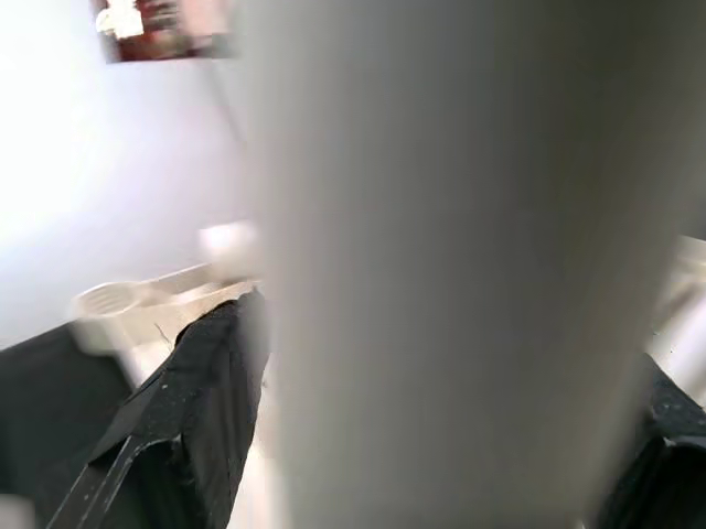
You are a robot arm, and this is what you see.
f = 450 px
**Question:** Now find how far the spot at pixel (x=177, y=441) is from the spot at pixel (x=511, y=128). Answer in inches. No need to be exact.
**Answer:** around 2 in

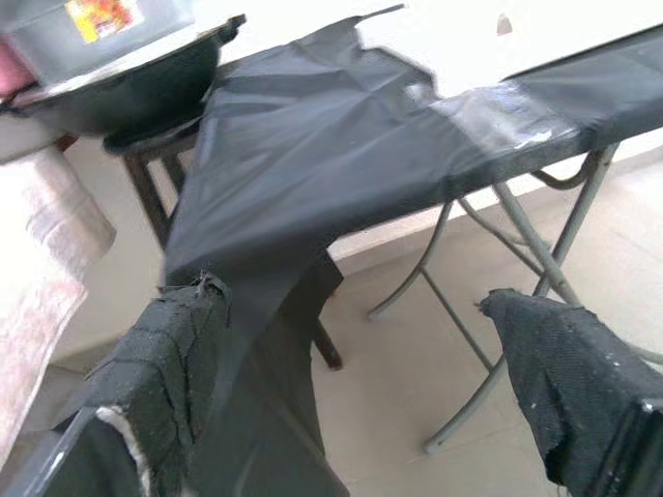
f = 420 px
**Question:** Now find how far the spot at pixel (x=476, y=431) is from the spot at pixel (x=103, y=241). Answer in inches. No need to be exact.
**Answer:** around 33 in

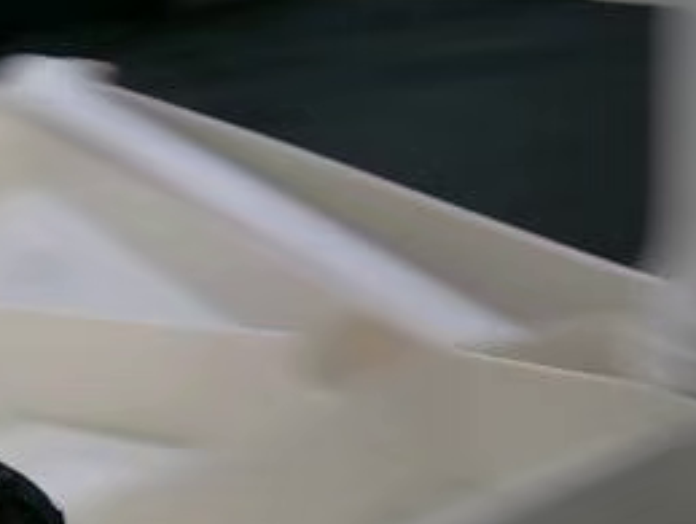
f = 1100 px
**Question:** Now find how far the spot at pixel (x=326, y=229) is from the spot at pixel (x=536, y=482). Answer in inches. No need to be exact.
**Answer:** around 6 in

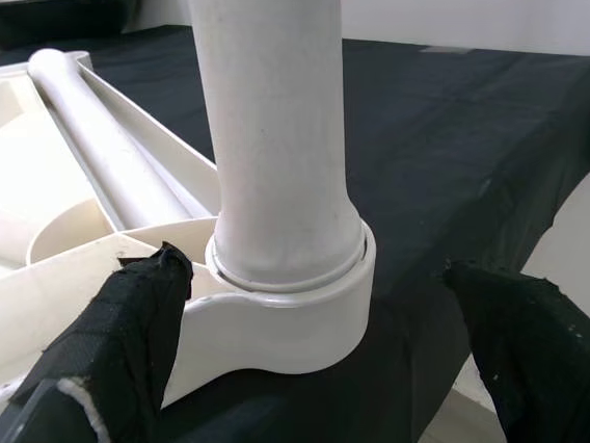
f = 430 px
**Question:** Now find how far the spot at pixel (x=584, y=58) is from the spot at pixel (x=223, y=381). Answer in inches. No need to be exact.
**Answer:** around 21 in

